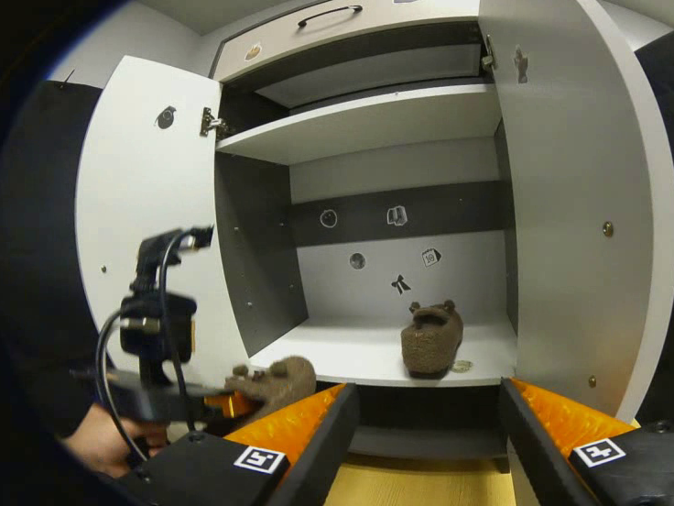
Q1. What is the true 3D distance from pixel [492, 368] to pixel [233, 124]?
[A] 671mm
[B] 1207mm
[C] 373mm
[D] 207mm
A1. A

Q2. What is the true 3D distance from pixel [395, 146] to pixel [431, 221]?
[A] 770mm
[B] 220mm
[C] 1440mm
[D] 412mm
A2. B

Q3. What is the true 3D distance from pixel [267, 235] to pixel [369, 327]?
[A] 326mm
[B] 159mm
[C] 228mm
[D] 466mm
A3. A

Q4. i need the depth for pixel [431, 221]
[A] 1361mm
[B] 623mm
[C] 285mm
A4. B

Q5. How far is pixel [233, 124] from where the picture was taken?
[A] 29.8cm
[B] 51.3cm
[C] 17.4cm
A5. B

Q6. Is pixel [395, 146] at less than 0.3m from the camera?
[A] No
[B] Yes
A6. A

